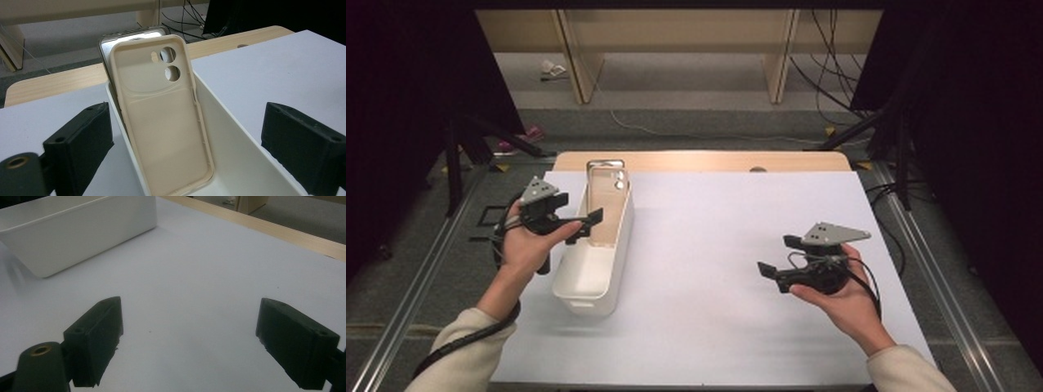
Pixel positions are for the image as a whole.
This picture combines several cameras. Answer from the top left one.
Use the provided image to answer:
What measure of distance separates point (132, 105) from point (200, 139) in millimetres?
86

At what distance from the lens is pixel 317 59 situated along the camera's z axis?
0.432 m

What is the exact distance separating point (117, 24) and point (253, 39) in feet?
6.262

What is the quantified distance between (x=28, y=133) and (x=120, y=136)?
126mm

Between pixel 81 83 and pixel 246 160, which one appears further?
pixel 81 83

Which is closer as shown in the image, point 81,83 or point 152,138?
point 152,138

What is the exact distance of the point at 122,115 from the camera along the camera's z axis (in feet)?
0.570

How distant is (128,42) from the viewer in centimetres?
17.1

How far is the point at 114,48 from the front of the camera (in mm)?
167

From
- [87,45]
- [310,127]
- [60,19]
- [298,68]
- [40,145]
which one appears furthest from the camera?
[87,45]

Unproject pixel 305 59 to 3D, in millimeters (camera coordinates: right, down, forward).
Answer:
(324, -95, 429)

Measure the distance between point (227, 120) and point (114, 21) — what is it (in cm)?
234.1

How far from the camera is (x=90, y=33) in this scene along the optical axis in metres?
1.884

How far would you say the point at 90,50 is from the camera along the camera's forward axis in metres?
1.650

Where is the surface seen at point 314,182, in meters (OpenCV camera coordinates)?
(0.054, 0.032, 0.068)

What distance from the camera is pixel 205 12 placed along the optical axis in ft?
5.912

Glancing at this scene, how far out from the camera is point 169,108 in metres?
0.193
